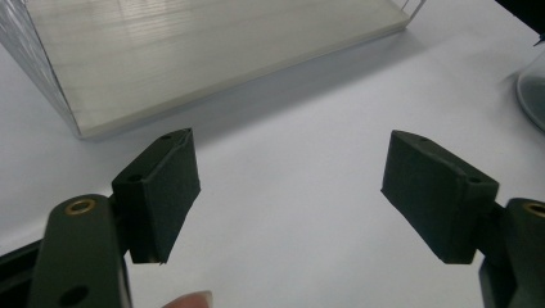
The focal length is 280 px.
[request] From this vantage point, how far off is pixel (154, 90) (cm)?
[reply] 23.0 cm
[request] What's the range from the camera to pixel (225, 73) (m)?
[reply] 0.254 m
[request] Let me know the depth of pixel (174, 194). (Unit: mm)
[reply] 87 mm
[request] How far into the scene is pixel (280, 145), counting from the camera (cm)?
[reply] 24.7 cm
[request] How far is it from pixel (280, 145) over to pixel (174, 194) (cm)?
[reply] 16.5 cm
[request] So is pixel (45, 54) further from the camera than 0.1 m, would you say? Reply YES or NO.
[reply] YES
